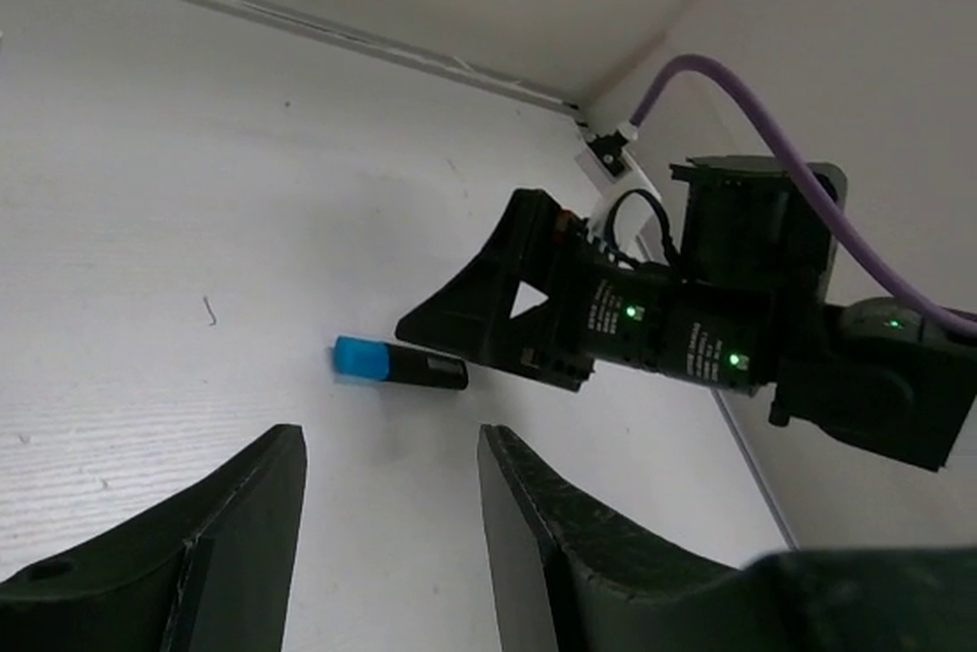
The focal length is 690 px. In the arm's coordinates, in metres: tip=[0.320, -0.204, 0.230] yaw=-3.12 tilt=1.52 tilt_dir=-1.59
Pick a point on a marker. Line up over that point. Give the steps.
Marker: at (363, 359)
Where the gripper would land: (114, 644)
Error right in the picture: about 0.104 m
Error up in the picture: about 0.181 m
Picture right, in the arm's axes = (cos(yaw), sin(yaw)) = (cos(-3.12), sin(-3.12)) = (-1.000, -0.022)
Picture up, in the arm's axes = (-sin(yaw), cos(yaw)) = (0.022, -1.000)
Move = error right * picture right + error up * picture up = 0.104 * (-1.000, -0.022) + 0.181 * (0.022, -1.000) = (-0.100, -0.183) m
Goal = tip + move = (0.320, -0.204) + (-0.100, -0.183) = (0.220, -0.387) m
Length of the move = sqrt((-0.100)^2 + (-0.183)^2) = 0.209 m
Lined up before moving (within 0.02 m)? 0.209 >= 0.02, so no
